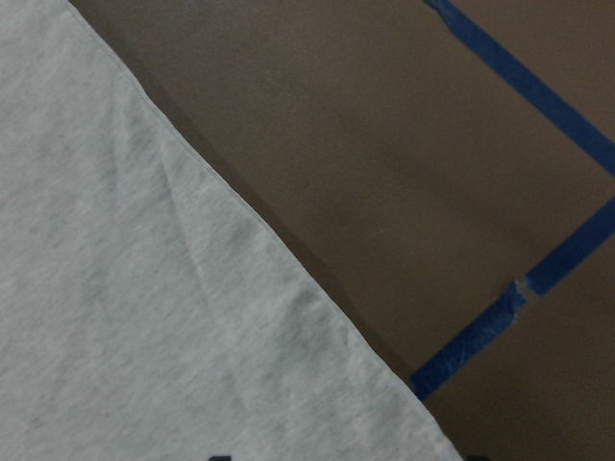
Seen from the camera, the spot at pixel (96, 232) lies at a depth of 0.209 m.
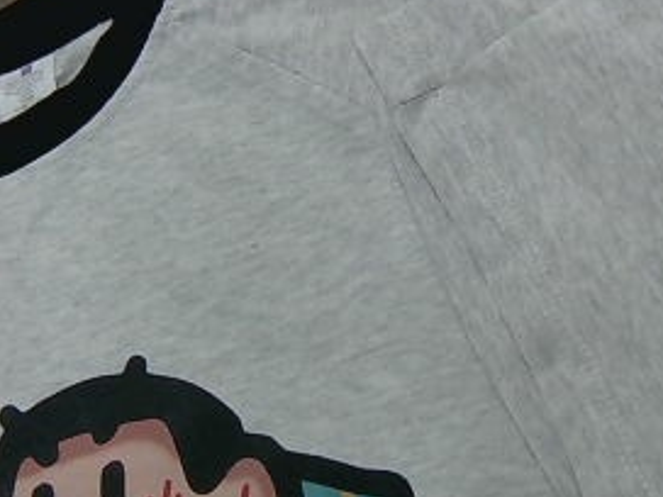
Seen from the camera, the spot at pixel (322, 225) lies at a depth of 0.383 m.
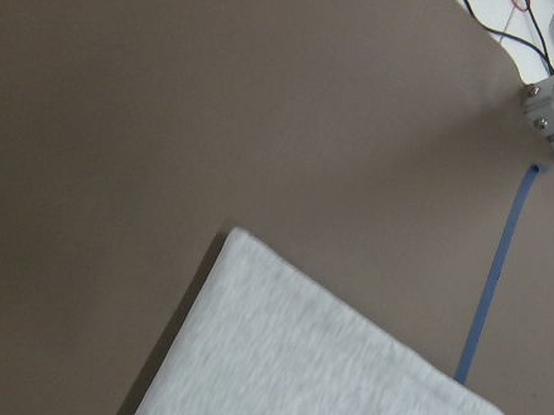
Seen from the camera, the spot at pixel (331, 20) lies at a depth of 0.354 m.
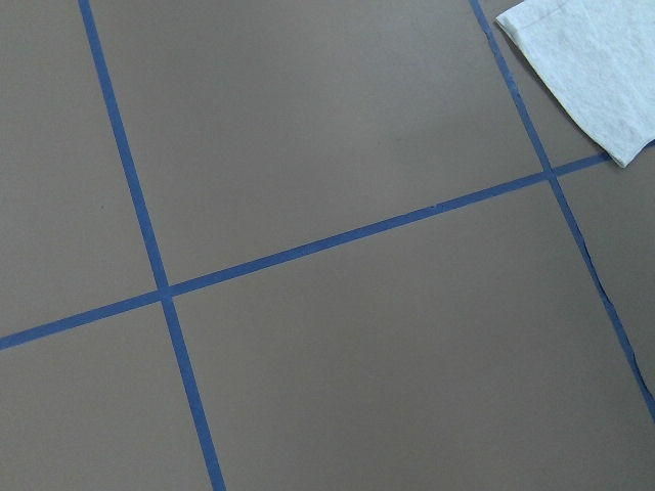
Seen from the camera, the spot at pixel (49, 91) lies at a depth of 0.449 m.
